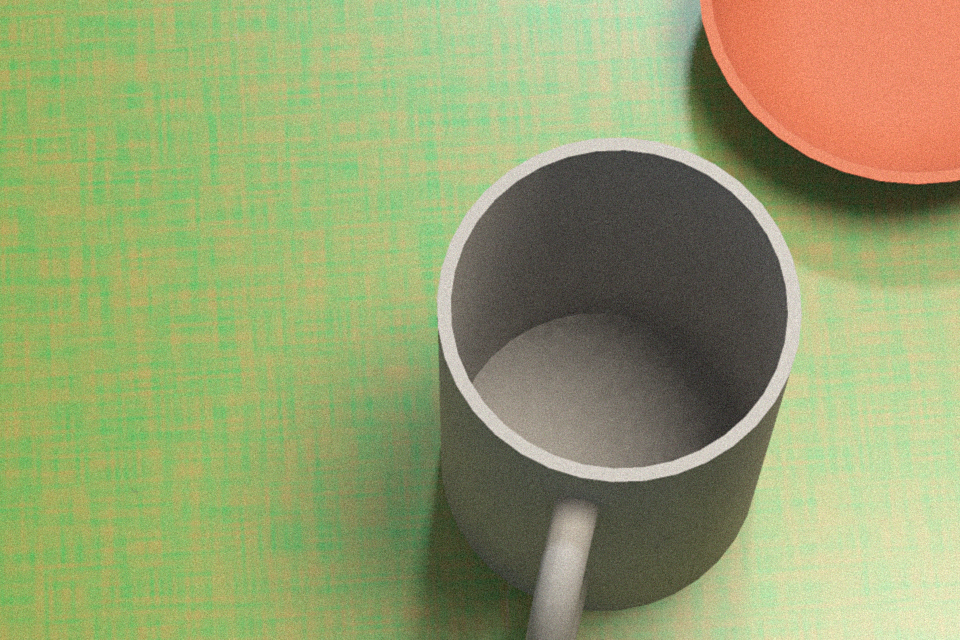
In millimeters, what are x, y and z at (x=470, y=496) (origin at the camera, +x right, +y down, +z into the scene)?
(-2, 42, 778)

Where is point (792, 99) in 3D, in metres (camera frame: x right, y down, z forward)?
(0.081, -0.057, 0.851)

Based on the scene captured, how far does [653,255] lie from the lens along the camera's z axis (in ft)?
2.593

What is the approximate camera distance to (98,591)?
816 mm

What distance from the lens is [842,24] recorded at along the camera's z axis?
33.96 inches

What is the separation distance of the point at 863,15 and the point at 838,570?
5.91 inches

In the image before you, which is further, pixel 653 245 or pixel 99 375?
pixel 99 375

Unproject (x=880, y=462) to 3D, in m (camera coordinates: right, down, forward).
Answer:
(0.101, 0.036, 0.828)

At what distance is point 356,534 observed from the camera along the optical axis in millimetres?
821

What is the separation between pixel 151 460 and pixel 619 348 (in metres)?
0.122

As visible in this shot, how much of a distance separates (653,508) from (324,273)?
5.84 inches

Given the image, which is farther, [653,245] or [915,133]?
[915,133]

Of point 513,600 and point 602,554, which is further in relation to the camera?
point 513,600

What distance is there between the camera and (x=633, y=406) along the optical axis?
2.717ft

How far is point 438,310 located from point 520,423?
113 millimetres

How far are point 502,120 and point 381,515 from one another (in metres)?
0.111

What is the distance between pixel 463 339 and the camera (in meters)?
0.784

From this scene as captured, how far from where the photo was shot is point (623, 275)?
0.808 metres

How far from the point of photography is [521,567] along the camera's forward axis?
2.613 feet

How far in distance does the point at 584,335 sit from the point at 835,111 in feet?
0.295

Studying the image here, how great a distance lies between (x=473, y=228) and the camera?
2.381 feet
